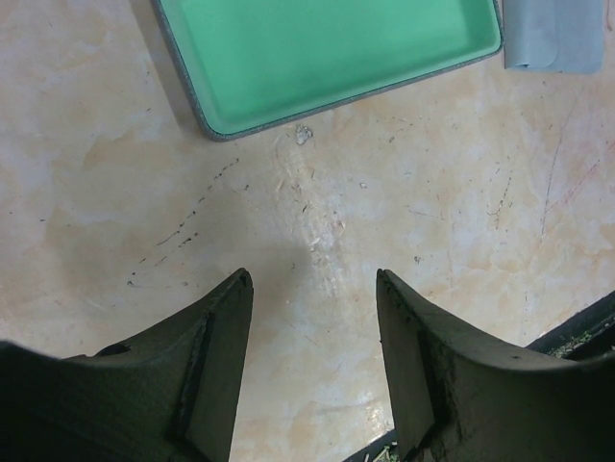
Between point [235, 350] and the light blue cloth near [553, 34], which is further from where the shot was taken? -> the light blue cloth near [553, 34]
Between point [354, 294] and point [203, 393], which is further from where the shot was taken? -> point [354, 294]
Between point [282, 354] and point [201, 47], which is further from where the shot was taken? -> point [282, 354]
How far does the camera sit from point [301, 115] in millimetres? -> around 158 millimetres
Any idea how far the light blue cloth near [553, 34] is from point [354, 294] in millimetres? -> around 202 millimetres
How far away from the viewer does point [268, 344] sit in millimetres? -> around 174 millimetres
